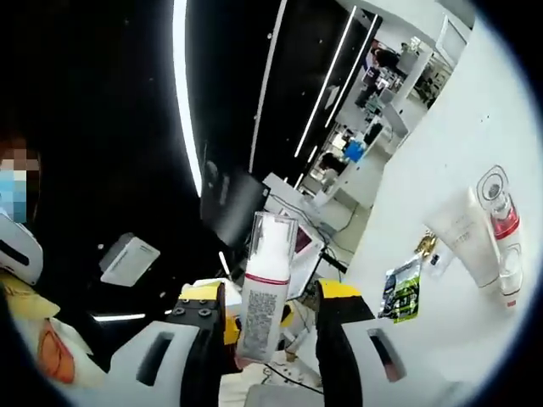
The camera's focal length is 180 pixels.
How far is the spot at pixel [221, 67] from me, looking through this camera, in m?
1.91 m.
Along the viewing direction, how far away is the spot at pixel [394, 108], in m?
1.36 m.
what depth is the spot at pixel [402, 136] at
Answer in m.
1.50 m.
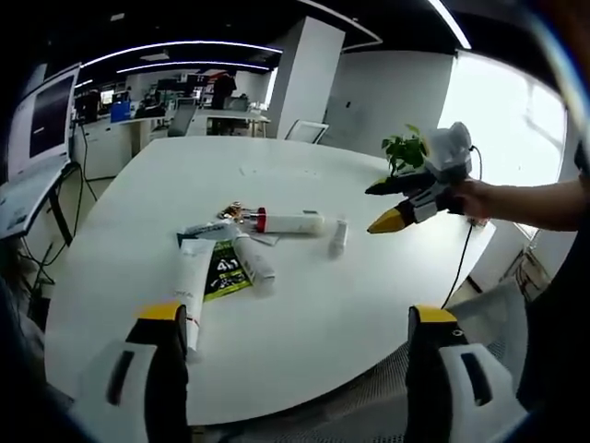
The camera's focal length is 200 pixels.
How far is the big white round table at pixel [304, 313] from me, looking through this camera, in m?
0.24 m.
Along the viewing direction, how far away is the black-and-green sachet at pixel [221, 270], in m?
0.27 m.
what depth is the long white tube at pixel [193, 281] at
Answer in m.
0.21 m.
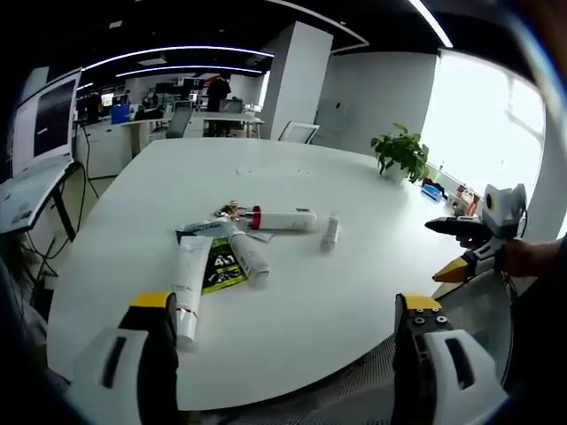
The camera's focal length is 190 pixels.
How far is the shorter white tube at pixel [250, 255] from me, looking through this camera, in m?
0.27 m.
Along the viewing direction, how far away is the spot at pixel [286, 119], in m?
2.77 m.
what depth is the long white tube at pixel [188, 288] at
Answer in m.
0.20 m.
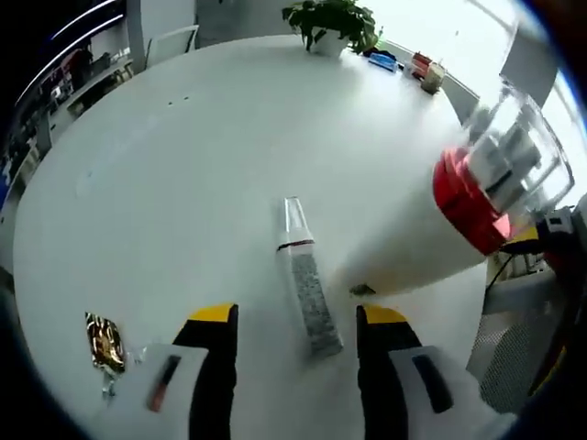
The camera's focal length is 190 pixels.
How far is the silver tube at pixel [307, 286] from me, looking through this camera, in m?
0.12 m.
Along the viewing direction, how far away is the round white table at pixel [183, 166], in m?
0.19 m.
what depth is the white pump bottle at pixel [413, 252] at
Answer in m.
0.07 m.
